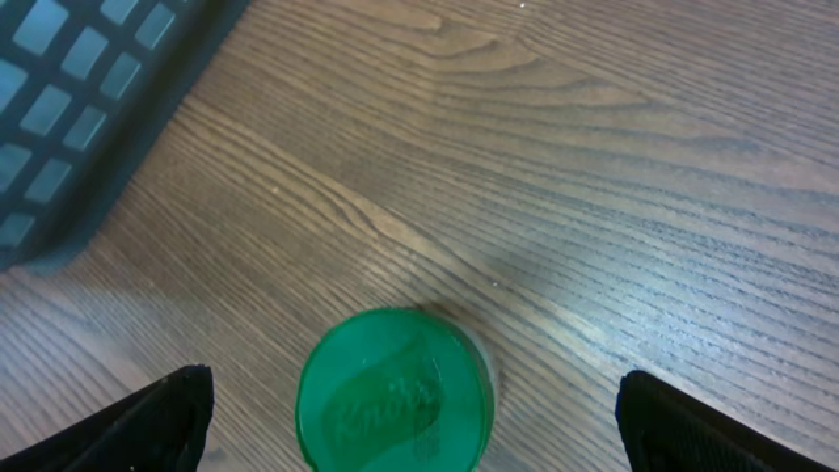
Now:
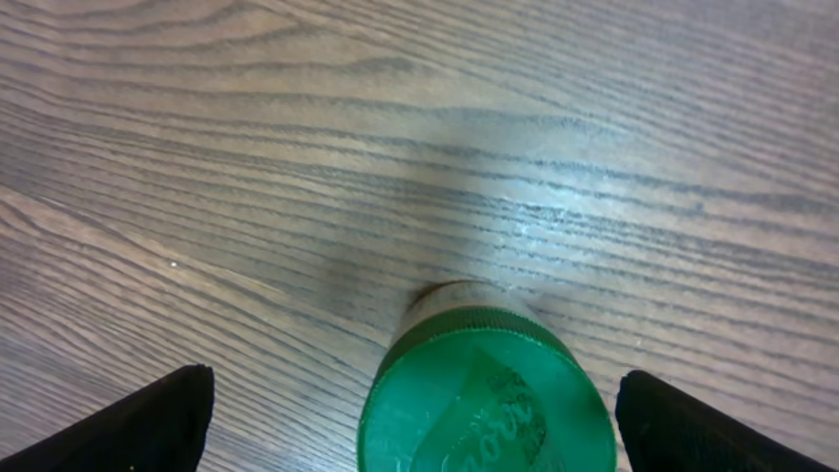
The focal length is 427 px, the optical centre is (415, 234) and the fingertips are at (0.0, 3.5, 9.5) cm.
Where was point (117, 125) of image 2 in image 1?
[466, 158]
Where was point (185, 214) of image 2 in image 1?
[514, 242]
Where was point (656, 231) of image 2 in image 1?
out of view
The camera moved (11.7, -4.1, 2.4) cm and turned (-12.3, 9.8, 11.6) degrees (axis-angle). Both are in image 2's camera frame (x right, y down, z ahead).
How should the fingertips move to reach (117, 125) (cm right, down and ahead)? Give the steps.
Match in image 1: (466, 158)
Lens distortion: small
Without the rotation = (466, 158) rotated by (12.3, -9.8, -11.6) degrees = (367, 57)
Parallax in x = 367 - 117 = 250 px
Pixels from centre = 367 - 415 = -48 px
Depth = (focal length × move right - pixels from centre × move ahead) / parallax = (427 × 11.7 - (-48) × 2.4) / 250 = (4995.9 - (-115.2)) / 250 = 5111.1 / 250 = 20.4 cm
Right of the camera ≈ -14.4 cm
Down from the camera ≈ -5.3 cm
Offset = (right, down, depth) - fingertips = (-14.4, -5.3, 20.4) - (0.0, 3.5, 9.5) = (-14.4, -8.8, 10.9) cm
Would closing now pinch that exact spot? no
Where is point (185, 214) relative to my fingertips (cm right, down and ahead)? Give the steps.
Match in image 1: (514, 242)
Lens distortion: small
Without the rotation = (514, 242) rotated by (12.3, -9.8, -11.6) degrees = (431, 138)
Parallax in x = 431 - 185 = 246 px
Pixels from centre = 431 - 415 = 16 px
Depth = (focal length × move right - pixels from centre × move ahead) / parallax = (427 × 11.7 - 16 × 2.4) / 246 = (4995.9 - 38.4) / 246 = 4957.5 / 246 = 20.2 cm
Right of the camera = (x - centre x) × depth / focal length = (185 - 415) × 20.2 / 427 = -10.9 cm
Down from the camera = (y - centre y) × depth / focal length = (214 - 234) × 20.2 / 427 = -0.9 cm
Offset = (right, down, depth) - fingertips = (-10.9, -0.9, 20.2) - (0.0, 3.5, 9.5) = (-10.9, -4.4, 10.7) cm
Would closing now pinch that exact spot? no
